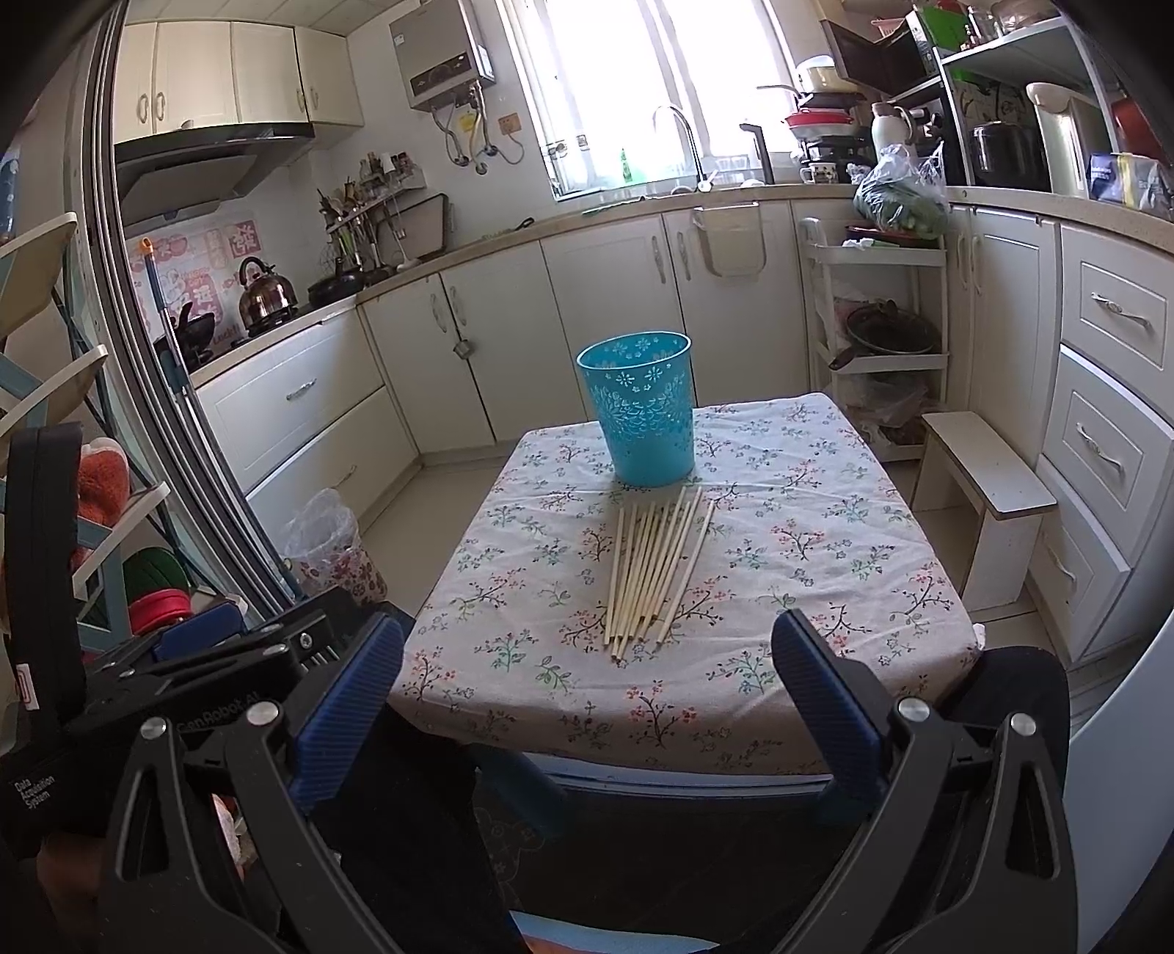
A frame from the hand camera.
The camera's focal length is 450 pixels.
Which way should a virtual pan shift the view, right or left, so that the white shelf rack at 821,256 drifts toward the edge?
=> left
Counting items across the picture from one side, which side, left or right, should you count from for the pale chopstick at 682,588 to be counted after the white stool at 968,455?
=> right
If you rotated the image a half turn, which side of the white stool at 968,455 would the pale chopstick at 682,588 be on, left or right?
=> right
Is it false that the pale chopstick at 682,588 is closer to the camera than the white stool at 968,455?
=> no
